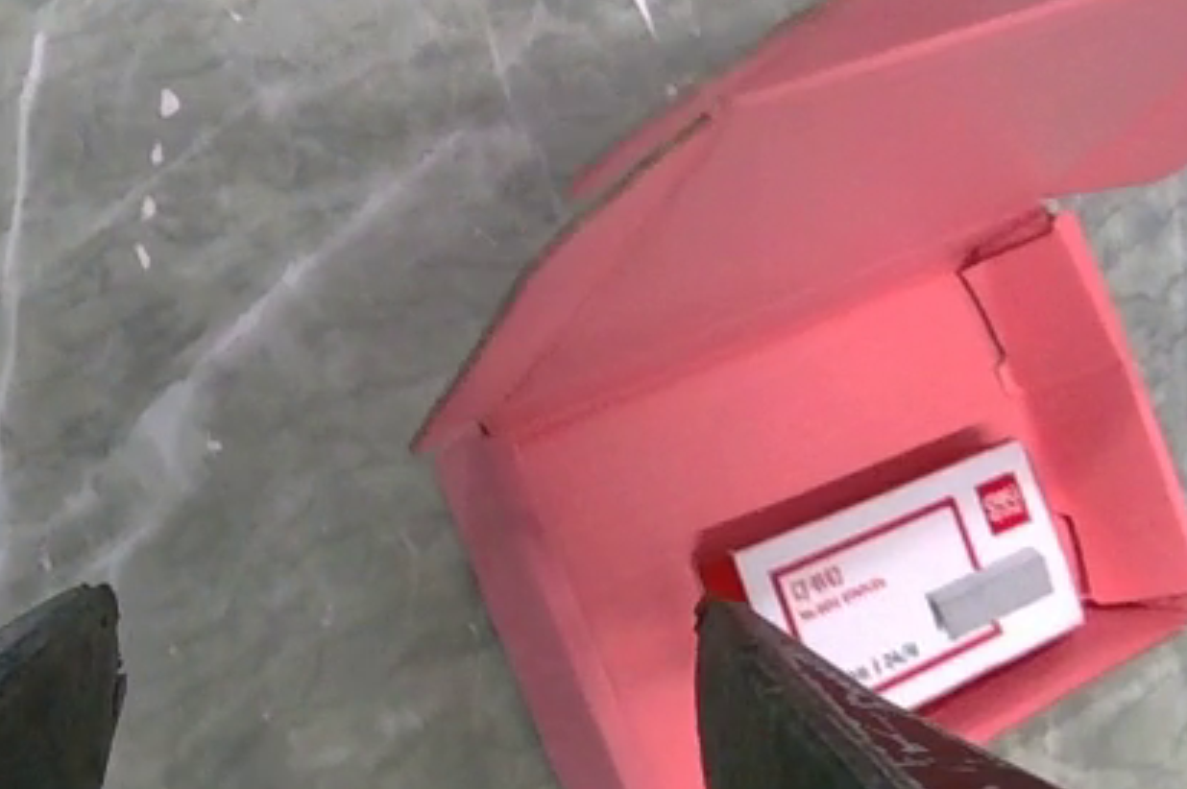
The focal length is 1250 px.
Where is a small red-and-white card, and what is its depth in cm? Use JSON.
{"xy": [920, 585], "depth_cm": 22.1}
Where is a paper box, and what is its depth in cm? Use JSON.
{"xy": [1055, 59], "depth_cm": 14.8}
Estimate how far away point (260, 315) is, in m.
0.217
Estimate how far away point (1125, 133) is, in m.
0.194
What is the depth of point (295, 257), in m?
0.222
